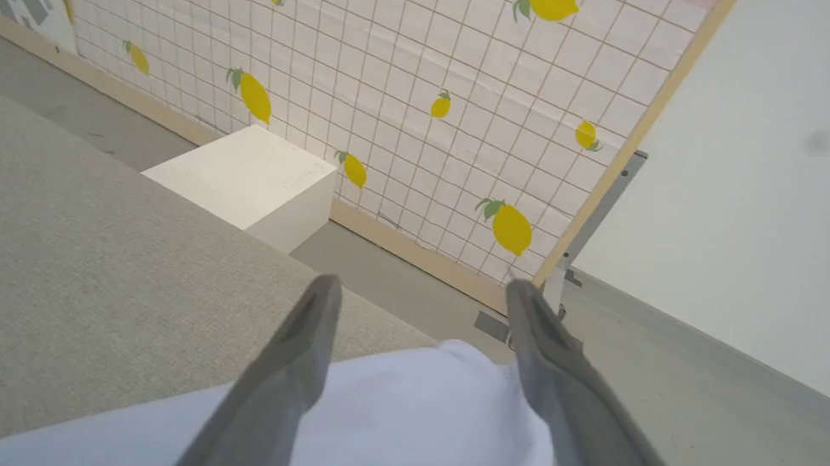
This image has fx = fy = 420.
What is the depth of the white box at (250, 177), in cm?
82.6
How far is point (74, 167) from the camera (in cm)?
37.9
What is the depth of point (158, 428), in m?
0.220
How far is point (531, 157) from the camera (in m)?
0.701
